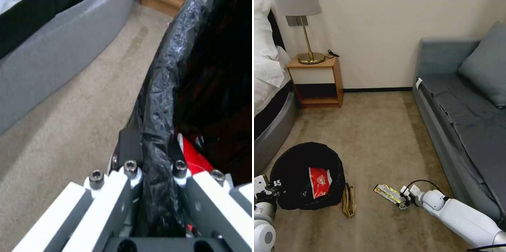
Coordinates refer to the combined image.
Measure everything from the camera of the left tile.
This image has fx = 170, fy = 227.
**Question:** The crinkly bag at [158, 115] is how far from the camera?
**Answer:** 102 mm

**Question:** The surface at [208, 215] is how far from the camera?
**Answer:** 74 mm

**Question:** The surface at [67, 46] is how far from the camera?
**Answer:** 598 mm

**Question:** The surface at [123, 20] is how far from the camera?
**Answer:** 883 mm

**Question:** The surface at [167, 54] is how far from the camera?
**Answer:** 115 mm

**Question:** The surface at [46, 12] is how far from the camera?
**Answer:** 498 mm

**Question:** Report the depth value at the surface at [224, 123].
**Answer:** 246 mm

